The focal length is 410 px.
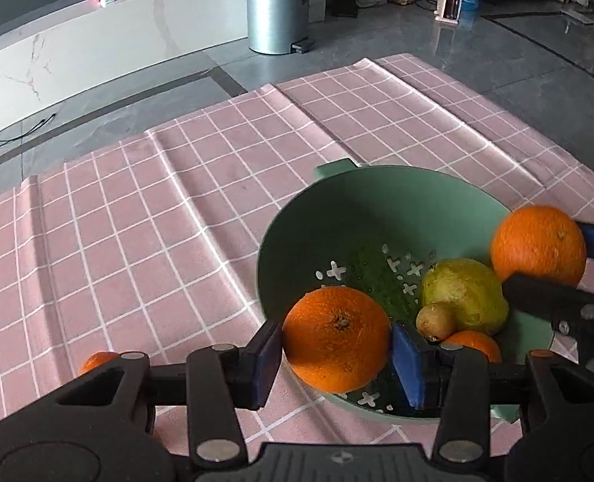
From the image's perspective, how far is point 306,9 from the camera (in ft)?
4.652

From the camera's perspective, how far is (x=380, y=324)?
0.467 feet

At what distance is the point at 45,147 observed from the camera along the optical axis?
1.168m

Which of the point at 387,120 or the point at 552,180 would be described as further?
the point at 387,120

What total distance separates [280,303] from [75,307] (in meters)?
0.193

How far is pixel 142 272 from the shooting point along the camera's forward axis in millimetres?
345

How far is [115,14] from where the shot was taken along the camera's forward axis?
1251 mm

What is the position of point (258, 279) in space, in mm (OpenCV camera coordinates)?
(-23, 23, 242)

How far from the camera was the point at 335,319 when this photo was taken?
0.139 m

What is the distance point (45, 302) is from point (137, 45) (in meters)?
1.394

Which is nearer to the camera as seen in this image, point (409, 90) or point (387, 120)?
point (387, 120)

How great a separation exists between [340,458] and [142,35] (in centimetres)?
166.2

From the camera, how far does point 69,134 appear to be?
120.4 cm

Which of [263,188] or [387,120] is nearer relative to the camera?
[263,188]

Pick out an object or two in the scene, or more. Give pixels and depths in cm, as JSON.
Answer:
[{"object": "green colander", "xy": [395, 206], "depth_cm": 32.4}, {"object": "pink checked cloth", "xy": [145, 222], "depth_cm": 38.2}, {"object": "yellow pear", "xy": [464, 292], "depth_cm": 25.5}, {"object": "small brown fruit", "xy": [435, 321], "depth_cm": 24.1}]

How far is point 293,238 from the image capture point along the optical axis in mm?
291

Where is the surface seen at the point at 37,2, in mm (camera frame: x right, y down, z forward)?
(-1102, -956, 1238)

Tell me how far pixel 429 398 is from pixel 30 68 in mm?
1634
